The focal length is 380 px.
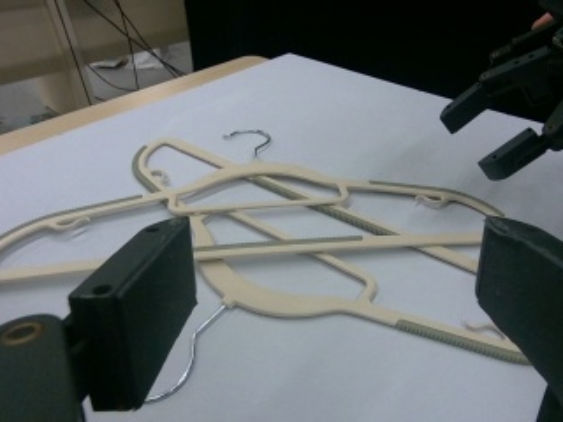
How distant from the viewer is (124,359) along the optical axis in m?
0.069

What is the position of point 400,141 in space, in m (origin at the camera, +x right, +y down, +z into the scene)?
(0.135, -0.079, 0.426)

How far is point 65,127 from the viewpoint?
0.487 m

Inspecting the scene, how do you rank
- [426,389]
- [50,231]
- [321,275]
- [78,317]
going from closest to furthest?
[78,317], [426,389], [321,275], [50,231]

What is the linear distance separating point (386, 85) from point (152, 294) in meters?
0.542

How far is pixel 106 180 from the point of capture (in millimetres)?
373

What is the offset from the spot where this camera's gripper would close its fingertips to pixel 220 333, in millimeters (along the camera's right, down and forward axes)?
(-55, 70, 132)

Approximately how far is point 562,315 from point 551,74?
0.913 feet

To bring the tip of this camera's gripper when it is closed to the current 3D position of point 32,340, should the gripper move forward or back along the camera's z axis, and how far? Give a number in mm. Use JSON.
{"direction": "back", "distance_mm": 50}

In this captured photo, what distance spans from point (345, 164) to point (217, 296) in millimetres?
198

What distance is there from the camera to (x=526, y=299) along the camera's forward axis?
0.078 metres

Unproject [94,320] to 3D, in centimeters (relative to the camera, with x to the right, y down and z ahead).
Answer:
(-3.2, 1.9, 6.7)

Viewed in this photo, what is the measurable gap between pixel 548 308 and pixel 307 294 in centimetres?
20.0

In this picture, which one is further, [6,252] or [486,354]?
[6,252]

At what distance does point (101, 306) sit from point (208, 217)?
0.266 m

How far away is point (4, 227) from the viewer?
0.323 metres

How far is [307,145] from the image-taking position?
42.2cm

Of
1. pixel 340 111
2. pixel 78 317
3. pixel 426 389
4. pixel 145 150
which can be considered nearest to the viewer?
pixel 78 317

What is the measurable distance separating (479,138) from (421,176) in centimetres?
12.0

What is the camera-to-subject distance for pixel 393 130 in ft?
1.459

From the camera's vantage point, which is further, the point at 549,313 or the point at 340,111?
the point at 340,111

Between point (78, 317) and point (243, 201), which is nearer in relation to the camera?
point (78, 317)

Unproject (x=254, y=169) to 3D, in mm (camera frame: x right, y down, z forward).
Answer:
(-26, -41, 378)

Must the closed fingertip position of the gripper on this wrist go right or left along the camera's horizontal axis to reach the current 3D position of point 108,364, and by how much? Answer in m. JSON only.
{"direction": "left", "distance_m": 0.048}

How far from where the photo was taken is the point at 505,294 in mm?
85

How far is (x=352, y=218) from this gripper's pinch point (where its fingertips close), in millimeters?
216

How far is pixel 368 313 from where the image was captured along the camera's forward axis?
24.8 centimetres
